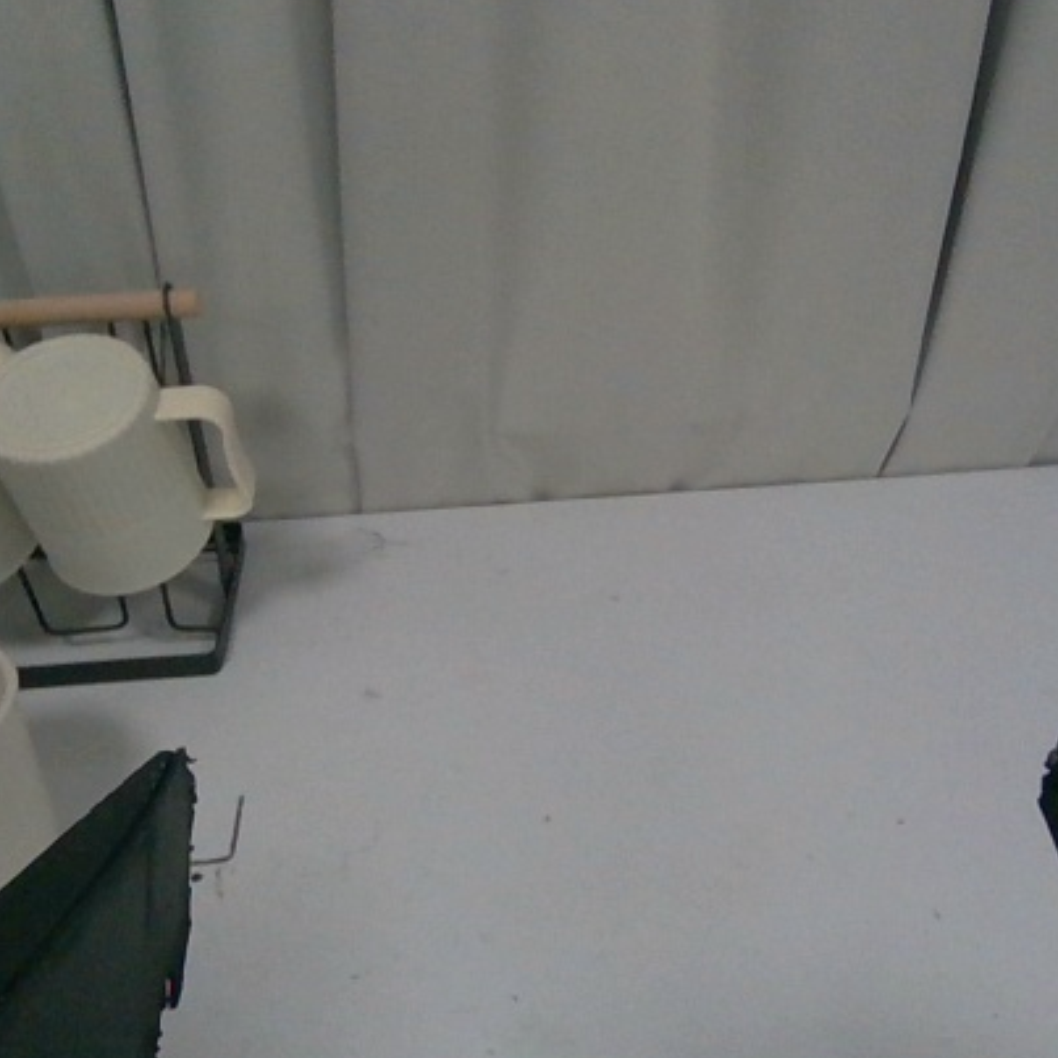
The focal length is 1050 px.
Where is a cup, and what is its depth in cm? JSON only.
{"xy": [80, 429], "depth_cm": 42.7}
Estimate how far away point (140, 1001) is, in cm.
8.8
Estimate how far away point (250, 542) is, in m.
0.630
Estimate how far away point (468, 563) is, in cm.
60.4
